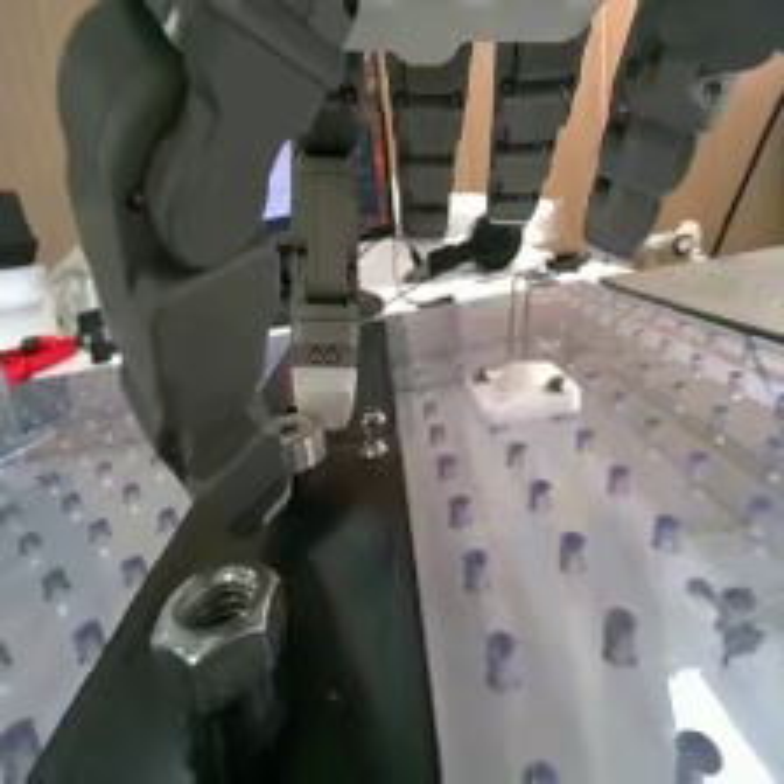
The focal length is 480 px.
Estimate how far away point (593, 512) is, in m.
0.131
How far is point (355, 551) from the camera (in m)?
0.116
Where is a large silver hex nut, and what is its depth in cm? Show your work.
Pixel: (218, 638)
Opposite edges: (152, 640), (281, 640)
Apparent size = 281 − 152 = 129 px
True size ≈ 1.9 cm
Distance = focal length × true size ÷ apparent size = 480 × 1.9 ÷ 129 = 7.1 cm
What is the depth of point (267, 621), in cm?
7.5
